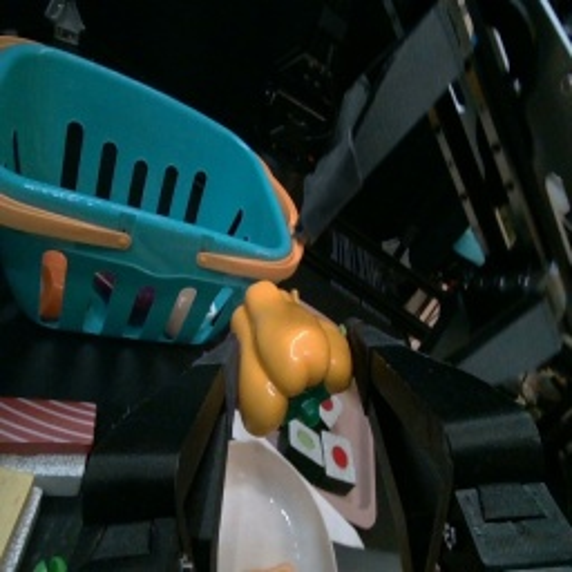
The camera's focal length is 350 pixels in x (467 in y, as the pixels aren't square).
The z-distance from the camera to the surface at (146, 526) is 7 cm.
